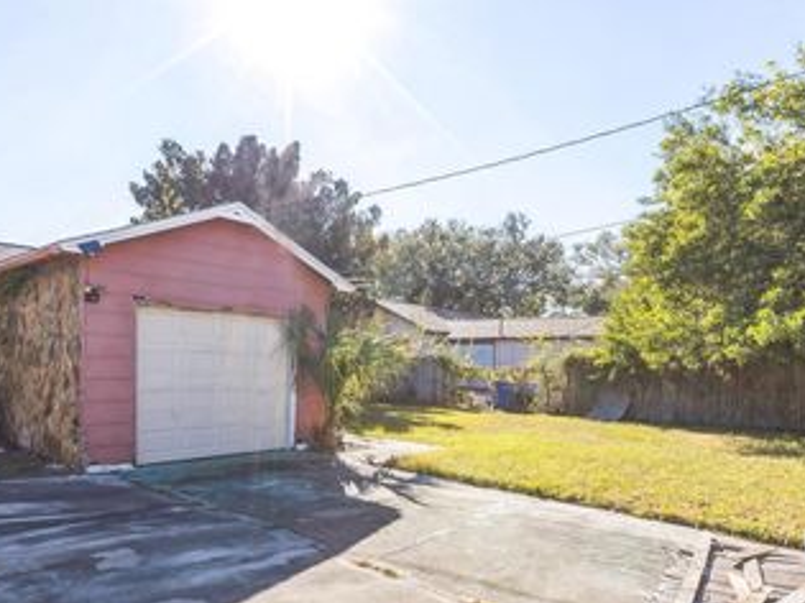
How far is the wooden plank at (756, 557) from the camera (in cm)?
509.0
